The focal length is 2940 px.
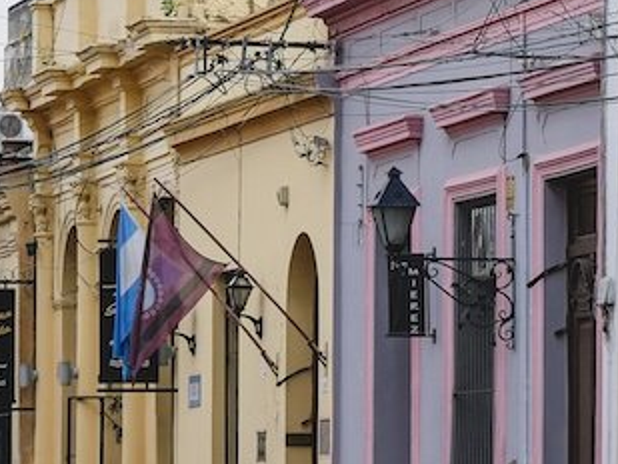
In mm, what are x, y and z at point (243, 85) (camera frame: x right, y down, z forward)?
(-673, -1501, 30089)

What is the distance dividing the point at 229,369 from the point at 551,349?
8.00 meters

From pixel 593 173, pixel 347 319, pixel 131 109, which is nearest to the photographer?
pixel 593 173

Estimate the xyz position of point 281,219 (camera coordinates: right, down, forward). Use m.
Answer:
(-0.28, -0.13, 29.31)

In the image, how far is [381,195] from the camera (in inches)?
996

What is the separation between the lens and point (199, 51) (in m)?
31.1

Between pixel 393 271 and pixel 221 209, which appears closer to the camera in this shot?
pixel 393 271

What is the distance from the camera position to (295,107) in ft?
94.2

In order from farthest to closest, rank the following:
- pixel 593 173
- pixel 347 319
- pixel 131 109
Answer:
1. pixel 131 109
2. pixel 347 319
3. pixel 593 173

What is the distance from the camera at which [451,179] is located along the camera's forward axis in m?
25.4

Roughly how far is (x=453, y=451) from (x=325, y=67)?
4.88 meters

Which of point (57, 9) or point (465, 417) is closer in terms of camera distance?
point (465, 417)

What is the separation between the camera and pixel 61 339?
36.3m

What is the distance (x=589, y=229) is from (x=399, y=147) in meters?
3.36

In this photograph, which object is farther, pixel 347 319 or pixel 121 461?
pixel 121 461

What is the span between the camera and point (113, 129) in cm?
3483

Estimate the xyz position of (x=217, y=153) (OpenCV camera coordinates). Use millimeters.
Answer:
(-978, -840, 31314)

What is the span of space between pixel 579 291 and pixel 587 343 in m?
0.43

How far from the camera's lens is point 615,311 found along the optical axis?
2230cm

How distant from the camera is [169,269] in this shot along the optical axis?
29.3 metres

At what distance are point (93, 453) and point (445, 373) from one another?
10682 millimetres

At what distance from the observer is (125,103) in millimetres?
34393

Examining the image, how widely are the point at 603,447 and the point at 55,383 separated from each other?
1529 cm
